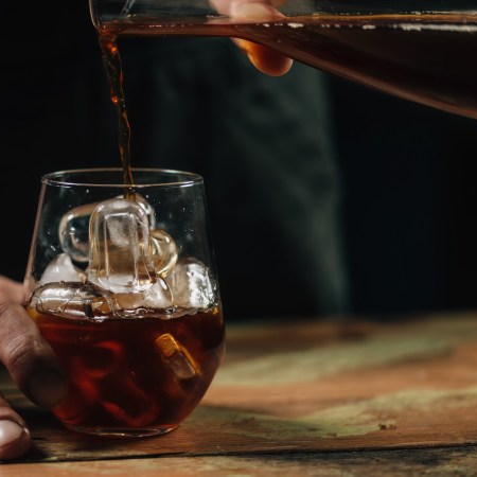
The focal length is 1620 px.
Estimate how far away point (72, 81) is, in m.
0.939
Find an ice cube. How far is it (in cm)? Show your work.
Pixel: (120, 247)
Edges: (116, 197), (124, 293)
Span in the image = √((124 − 116)² + (293 − 197)²) = 96 px
Physical span ≈ 4.0 cm
Distance from the camera = focal length × physical span ÷ span in the image = 1620 × 4.0 ÷ 96 = 67.5 cm
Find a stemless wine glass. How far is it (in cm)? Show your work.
Pixel: (126, 298)
Edges: (111, 169), (141, 436)
Span in the image = √((141 − 111)² + (436 − 169)²) = 269 px
Physical span ≈ 11.3 cm
Distance from the camera = focal length × physical span ÷ span in the image = 1620 × 11.3 ÷ 269 = 68.1 cm
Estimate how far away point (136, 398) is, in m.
0.672
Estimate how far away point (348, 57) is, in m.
0.658
